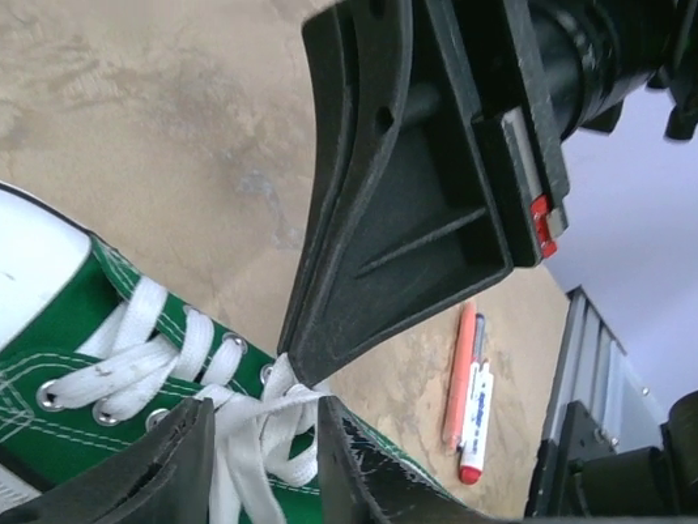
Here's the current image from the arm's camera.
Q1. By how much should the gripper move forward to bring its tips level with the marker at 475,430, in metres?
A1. 0.108 metres forward.

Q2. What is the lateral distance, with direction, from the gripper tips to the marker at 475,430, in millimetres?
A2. 125 millimetres right to line up with the marker at 475,430.

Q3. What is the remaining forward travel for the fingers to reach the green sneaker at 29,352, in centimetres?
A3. Approx. 2.0 centimetres.

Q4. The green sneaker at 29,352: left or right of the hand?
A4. Pretty sure it's left.

